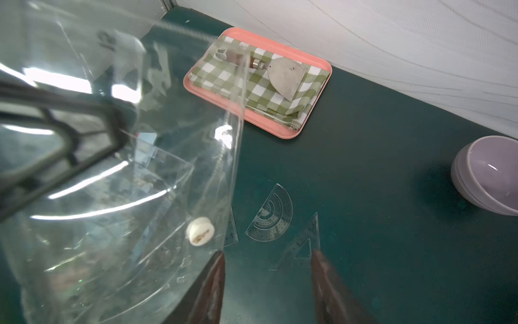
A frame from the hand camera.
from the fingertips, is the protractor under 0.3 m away yes
